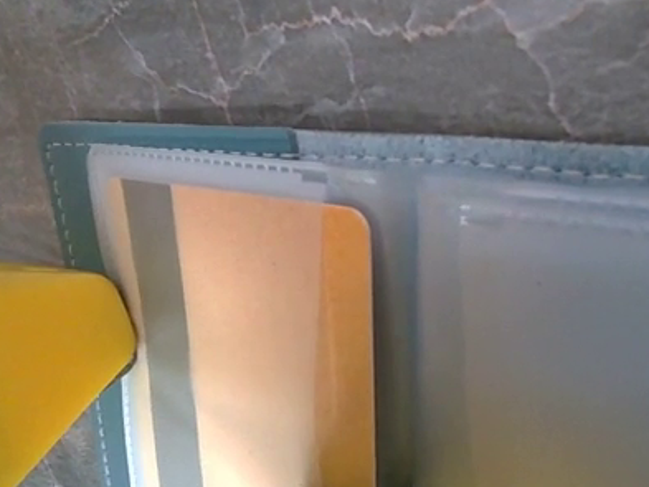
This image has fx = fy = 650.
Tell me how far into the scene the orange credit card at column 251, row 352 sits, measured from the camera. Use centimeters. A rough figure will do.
That's 10cm.
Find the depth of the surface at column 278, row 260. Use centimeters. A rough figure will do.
9cm.
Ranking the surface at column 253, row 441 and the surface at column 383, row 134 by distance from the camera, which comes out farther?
The farther one is the surface at column 253, row 441.
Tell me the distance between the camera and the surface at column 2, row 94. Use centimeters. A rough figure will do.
Roughly 12cm from the viewpoint.
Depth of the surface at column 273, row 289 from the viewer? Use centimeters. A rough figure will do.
That's 9cm.
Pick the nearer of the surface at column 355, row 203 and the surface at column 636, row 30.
The surface at column 636, row 30 sits closer.
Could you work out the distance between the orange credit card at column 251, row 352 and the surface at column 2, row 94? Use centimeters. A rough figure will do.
Just about 7cm.
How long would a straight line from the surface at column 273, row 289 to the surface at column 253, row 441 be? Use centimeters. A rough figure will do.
Somewhere around 3cm.
